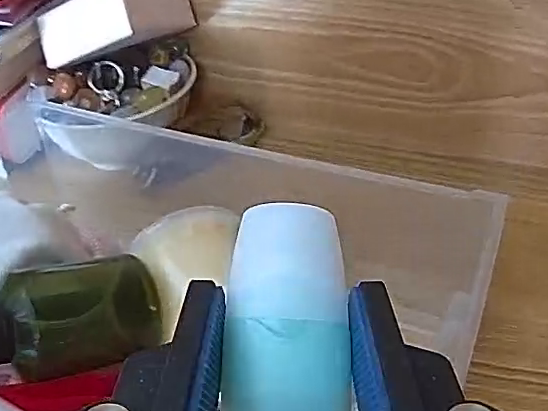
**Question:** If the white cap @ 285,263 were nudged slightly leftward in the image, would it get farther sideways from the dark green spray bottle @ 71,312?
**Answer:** no

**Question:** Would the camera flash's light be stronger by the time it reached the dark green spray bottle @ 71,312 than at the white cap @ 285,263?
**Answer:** no

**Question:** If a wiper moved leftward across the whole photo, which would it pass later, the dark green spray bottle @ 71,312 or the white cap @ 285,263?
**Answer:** the dark green spray bottle

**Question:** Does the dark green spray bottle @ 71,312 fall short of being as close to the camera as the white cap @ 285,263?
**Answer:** yes

